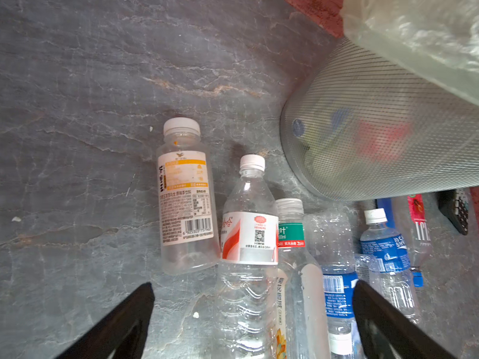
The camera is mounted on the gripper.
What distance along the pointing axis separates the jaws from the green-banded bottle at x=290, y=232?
Approx. 5.2 inches.
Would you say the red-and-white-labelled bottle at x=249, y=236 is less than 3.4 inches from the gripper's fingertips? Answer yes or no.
No.
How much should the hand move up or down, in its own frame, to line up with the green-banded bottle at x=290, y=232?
Down: 3.3 inches.
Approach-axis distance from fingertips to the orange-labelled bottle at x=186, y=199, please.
Approx. 4.0 inches.
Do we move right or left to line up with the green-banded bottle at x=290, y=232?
Right.
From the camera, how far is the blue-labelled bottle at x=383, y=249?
Approx. 12.3 inches.
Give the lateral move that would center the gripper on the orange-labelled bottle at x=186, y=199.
Left: 2.5 inches.
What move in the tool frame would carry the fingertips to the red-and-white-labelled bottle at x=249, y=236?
Left: 0.1 inches, then down: 2.3 inches, then forward: 3.9 inches.
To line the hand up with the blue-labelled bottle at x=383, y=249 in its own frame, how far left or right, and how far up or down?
Right: 8.0 inches, then down: 5.7 inches.
